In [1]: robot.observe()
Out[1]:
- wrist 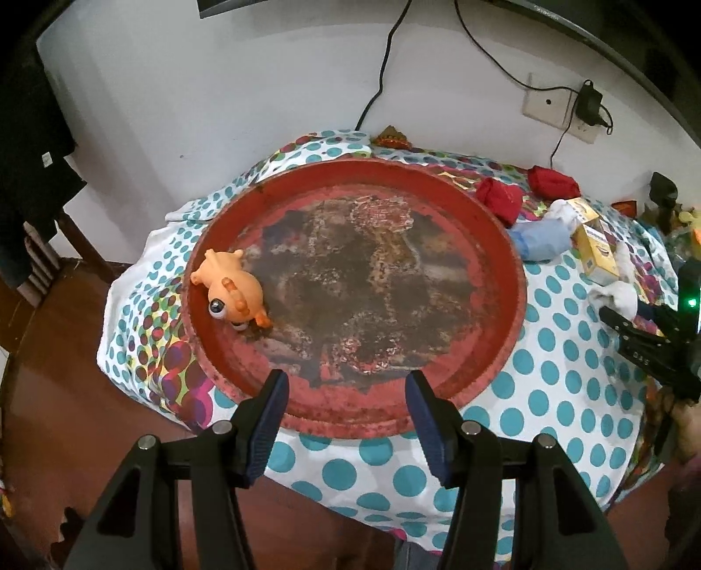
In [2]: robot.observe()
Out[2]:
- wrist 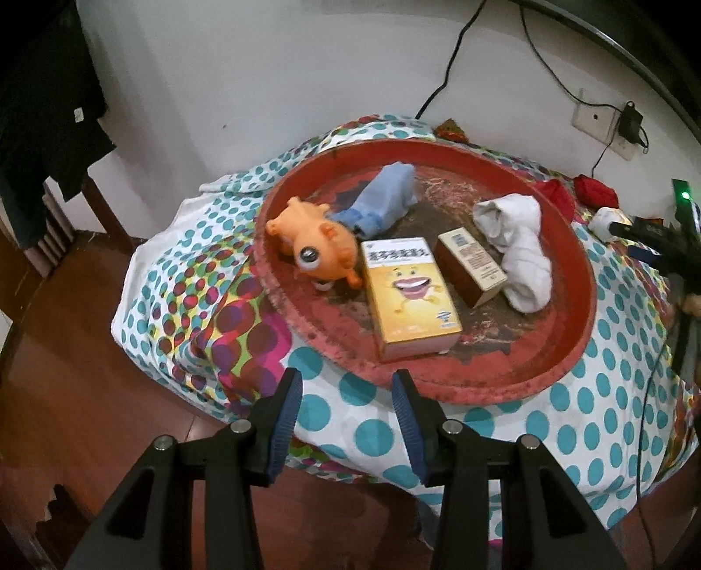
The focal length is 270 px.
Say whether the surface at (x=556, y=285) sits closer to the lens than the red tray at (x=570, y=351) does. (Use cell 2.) No.
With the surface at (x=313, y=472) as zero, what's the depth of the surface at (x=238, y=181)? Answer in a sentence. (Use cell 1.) Subtracting the depth of the surface at (x=313, y=472) from that of the surface at (x=238, y=181) gives 14.1 inches.
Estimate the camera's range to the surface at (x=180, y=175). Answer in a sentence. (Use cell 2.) The z-distance from the camera to the surface at (x=180, y=175) is 25.8 inches.
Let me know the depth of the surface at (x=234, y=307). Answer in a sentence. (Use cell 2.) The distance between the lens and the surface at (x=234, y=307) is 8.0 inches.
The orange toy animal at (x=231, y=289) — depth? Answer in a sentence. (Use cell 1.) From where the picture was taken, the orange toy animal at (x=231, y=289) is about 7.4 inches away.
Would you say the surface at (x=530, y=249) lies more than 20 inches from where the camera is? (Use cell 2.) No.
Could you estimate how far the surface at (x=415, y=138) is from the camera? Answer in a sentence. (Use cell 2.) The surface at (x=415, y=138) has a depth from the camera of 13.3 inches.
